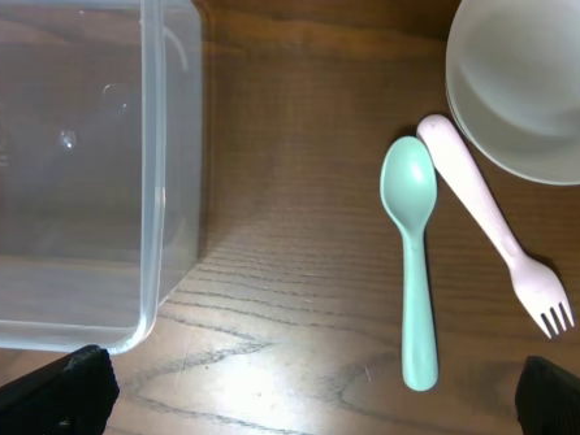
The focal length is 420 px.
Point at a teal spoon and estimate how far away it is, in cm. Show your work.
Position in the image: (407, 177)
Opposite edges: (407, 136), (409, 387)
Span in the image = √((409 - 407)² + (387 - 136)²) = 251 px
Actual span ≈ 16.0 cm
Depth = focal length × actual span / span in the image = 420 × 16.0 / 251 = 26.8 cm
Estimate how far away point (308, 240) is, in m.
0.27
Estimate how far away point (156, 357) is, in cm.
28.6
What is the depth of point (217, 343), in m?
0.28
